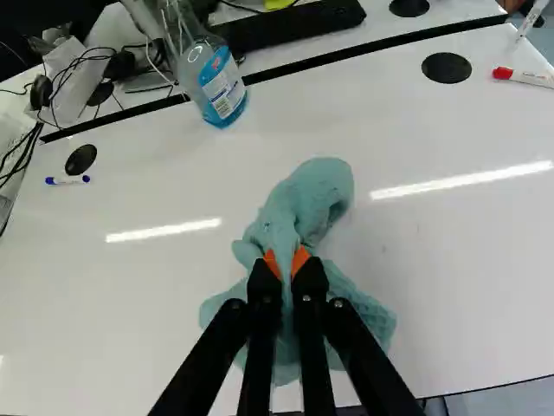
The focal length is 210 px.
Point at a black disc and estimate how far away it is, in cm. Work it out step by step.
Position in the image: (446, 68)
Edges: (421, 68), (471, 68)
Size in pixels = 471 - 421 = 50 px
True size ≈ 9.1 cm
Depth = focal length × true size / size in pixels = 210 × 9.1 / 50 = 38.2 cm
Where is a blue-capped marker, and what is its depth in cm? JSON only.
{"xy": [68, 181], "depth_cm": 46.2}
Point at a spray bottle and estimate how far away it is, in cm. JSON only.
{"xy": [223, 82], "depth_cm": 37.8}
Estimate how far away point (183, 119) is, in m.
0.475
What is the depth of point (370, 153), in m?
0.362
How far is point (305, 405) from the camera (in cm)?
7.8
